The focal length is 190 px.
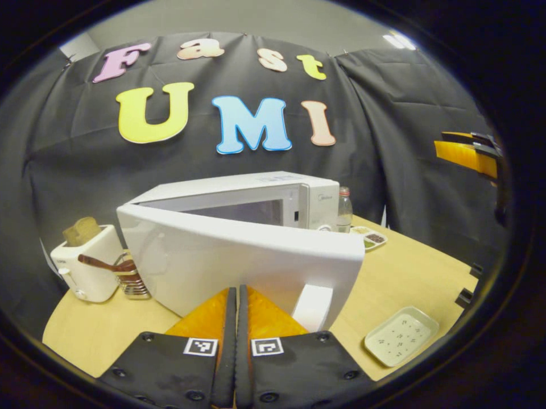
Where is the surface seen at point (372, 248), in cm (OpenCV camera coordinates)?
(36.5, 17.2, 56.5)

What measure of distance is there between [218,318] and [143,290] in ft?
1.273

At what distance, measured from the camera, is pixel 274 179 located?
1.434 ft

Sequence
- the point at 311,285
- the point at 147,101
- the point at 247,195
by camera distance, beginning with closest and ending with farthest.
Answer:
1. the point at 311,285
2. the point at 247,195
3. the point at 147,101

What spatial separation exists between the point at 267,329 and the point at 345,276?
0.217ft

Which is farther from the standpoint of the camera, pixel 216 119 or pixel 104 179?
pixel 216 119

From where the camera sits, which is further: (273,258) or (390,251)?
(390,251)

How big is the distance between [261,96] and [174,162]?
570mm

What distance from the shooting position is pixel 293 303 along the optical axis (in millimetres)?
134

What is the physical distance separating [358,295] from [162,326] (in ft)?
1.482

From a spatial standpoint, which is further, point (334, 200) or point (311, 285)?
point (334, 200)

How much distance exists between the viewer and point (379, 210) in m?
1.093

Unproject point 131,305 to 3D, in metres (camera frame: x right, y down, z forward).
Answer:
(-0.336, 0.292, 0.277)

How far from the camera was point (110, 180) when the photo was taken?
51.0 centimetres

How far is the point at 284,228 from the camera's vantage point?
0.147 metres

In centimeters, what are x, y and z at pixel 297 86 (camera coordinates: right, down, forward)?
(18.1, -76.6, 83.7)

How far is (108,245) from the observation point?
1.149ft

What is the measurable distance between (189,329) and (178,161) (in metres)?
0.739

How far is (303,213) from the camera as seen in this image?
1.256 ft

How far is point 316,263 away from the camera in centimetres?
11.7

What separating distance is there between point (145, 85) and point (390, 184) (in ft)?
4.774

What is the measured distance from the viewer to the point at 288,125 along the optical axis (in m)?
0.842

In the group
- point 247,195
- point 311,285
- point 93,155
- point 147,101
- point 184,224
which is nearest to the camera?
point 311,285
